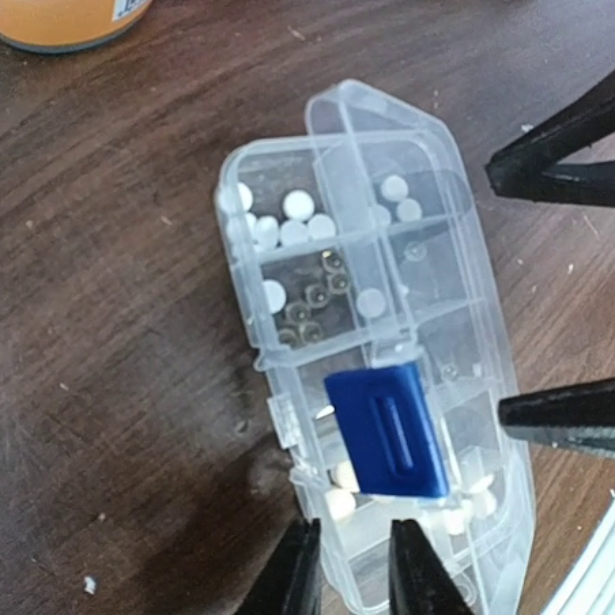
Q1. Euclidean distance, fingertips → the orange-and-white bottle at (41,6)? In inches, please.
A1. 5.5 inches

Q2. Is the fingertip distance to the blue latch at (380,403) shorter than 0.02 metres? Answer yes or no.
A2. no

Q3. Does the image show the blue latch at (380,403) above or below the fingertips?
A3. above

